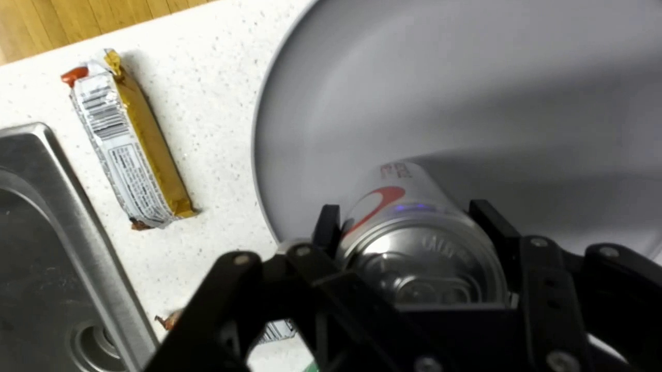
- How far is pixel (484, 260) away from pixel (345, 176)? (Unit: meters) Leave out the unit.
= 0.143
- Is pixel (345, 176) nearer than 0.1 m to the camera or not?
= No
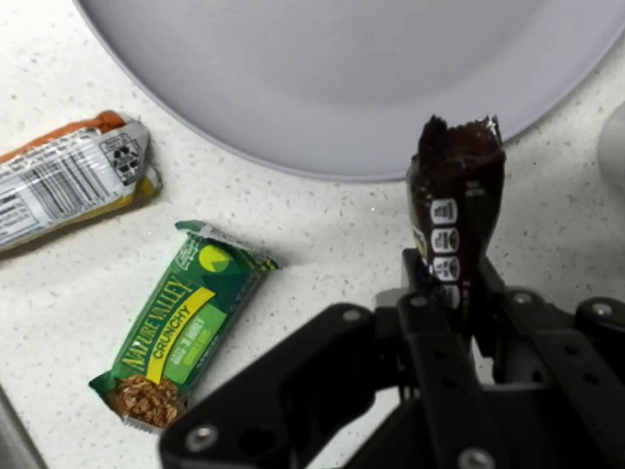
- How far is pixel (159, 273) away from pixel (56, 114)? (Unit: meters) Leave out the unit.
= 0.093
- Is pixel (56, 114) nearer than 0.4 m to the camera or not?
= Yes
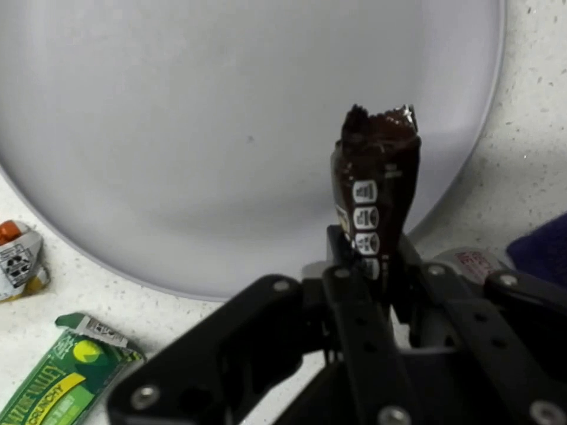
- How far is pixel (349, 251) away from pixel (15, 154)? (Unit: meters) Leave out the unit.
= 0.190
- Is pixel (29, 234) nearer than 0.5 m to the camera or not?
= Yes
